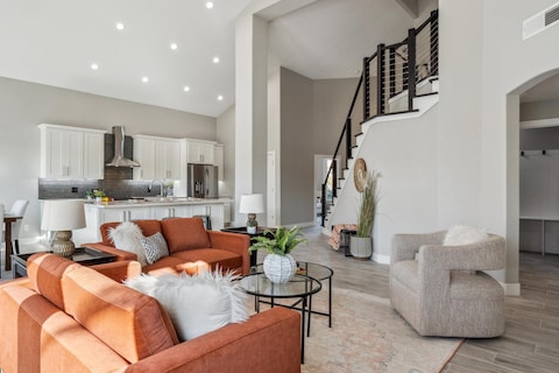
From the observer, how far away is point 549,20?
357 centimetres

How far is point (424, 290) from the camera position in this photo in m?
2.92

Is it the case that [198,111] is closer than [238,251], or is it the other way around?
[238,251]

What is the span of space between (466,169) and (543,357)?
7.37 feet

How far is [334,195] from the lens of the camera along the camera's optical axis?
8093 millimetres

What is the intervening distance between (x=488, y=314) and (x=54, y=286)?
311cm

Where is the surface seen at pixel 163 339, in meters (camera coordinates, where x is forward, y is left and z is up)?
(1.21, 0.43, -0.56)

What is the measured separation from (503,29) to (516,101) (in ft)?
2.61

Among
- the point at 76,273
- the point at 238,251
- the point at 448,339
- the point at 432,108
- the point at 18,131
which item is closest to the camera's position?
the point at 76,273

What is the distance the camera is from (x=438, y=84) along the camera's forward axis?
482cm

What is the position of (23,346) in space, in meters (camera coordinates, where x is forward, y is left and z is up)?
(1.54, 1.24, -0.78)

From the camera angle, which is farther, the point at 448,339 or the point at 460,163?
the point at 460,163

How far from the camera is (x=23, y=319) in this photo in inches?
60.9

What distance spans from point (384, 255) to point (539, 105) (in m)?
3.12

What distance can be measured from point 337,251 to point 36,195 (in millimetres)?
6200

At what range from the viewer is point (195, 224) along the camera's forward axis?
4275 millimetres

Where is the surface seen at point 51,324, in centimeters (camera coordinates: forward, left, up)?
(137, 97, -59)

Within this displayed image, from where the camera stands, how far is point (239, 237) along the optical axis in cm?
416

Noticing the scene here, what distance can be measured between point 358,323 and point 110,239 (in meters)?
2.59

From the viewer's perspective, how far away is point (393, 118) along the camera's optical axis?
5572 mm

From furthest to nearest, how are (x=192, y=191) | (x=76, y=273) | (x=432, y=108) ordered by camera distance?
(x=192, y=191)
(x=432, y=108)
(x=76, y=273)

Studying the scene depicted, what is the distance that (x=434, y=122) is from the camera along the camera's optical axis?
16.7 feet

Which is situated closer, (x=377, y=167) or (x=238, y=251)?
(x=238, y=251)
